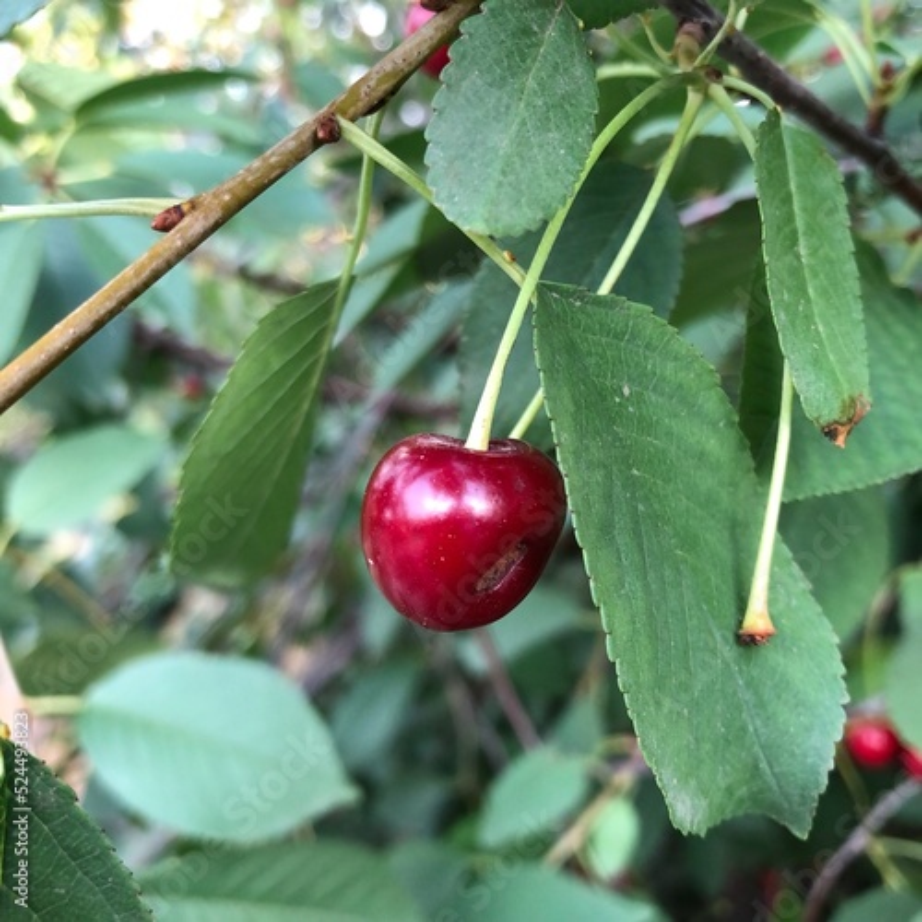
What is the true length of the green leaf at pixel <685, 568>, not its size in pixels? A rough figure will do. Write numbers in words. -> two inches
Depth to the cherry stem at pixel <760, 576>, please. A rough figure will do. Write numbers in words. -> six inches
